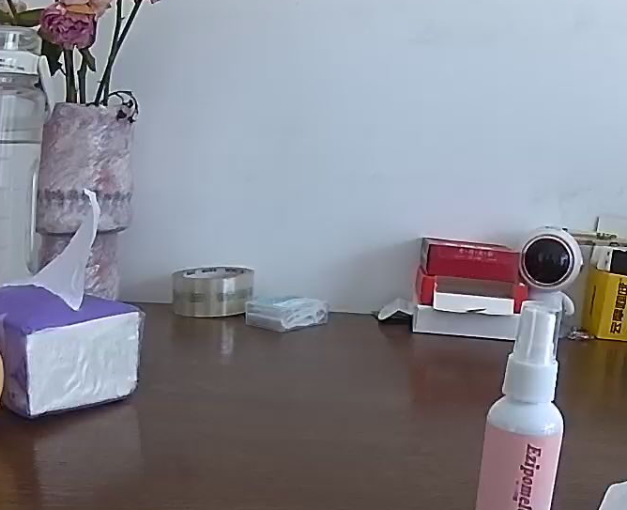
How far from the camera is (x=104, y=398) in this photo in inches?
18.68

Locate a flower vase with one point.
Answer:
(88,193)

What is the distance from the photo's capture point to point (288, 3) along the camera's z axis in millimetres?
852

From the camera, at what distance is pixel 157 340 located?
0.679 meters

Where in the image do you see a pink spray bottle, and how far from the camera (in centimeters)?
[521, 474], 27.4 centimeters

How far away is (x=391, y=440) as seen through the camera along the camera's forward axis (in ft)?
1.441

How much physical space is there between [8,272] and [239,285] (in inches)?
11.41

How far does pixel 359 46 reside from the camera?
853 millimetres

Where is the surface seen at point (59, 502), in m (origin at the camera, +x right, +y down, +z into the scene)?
(-0.137, 0.118, 0.330)

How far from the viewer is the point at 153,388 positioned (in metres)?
0.523

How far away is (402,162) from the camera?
2.836ft

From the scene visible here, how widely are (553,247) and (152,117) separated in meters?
0.523

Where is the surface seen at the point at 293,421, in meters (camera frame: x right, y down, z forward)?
(-0.015, 0.111, 0.467)

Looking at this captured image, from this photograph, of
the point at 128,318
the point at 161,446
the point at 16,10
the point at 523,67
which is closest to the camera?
the point at 161,446

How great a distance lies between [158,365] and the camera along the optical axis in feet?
1.942

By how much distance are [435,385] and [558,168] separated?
0.421 meters

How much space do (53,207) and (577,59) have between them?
659 mm

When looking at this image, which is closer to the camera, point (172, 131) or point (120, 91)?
point (120, 91)

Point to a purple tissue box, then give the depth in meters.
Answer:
(51, 351), 0.434 meters

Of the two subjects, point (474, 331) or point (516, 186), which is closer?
point (474, 331)
